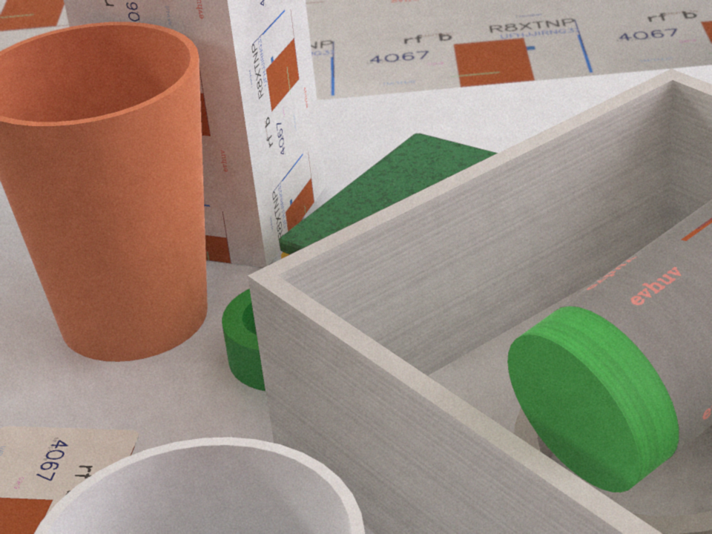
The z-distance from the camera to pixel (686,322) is 16.0 inches.
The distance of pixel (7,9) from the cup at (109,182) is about 83.5 inches.
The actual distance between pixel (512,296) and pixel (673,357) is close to 6.7 inches.
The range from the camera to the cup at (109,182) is 21.0 inches.
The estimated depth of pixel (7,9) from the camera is 100.6 inches.
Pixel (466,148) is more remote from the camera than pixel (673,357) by 9.3 inches.
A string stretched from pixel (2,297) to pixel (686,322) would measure 12.9 inches.
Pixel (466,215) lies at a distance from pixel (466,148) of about 4.2 inches.
